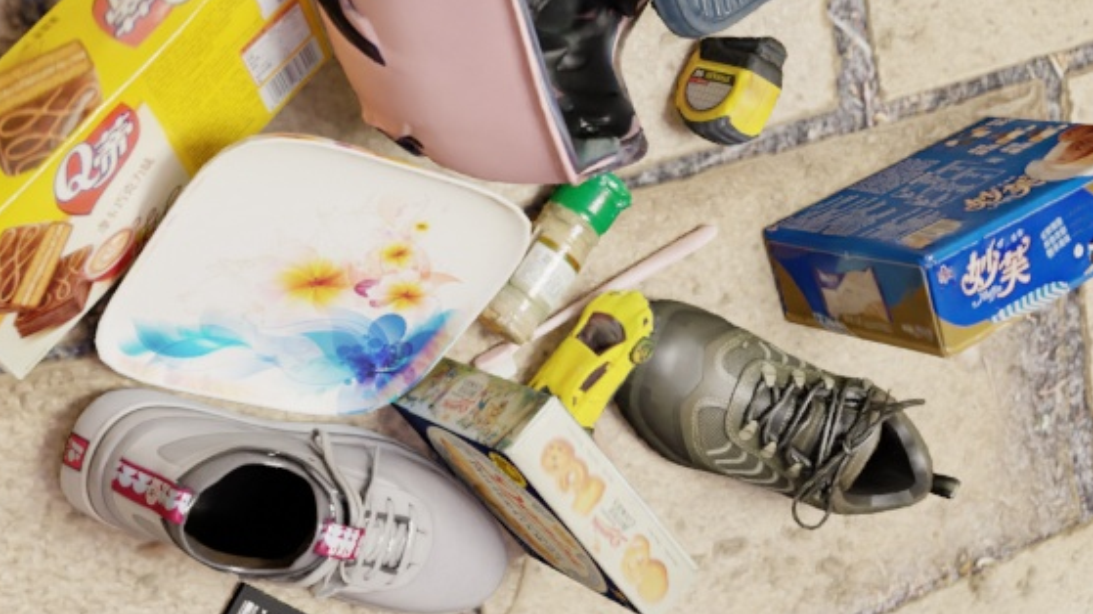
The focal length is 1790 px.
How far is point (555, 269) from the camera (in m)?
1.007
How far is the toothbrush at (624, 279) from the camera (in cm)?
106.8
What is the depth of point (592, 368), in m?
1.024
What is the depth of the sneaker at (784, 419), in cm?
108.3
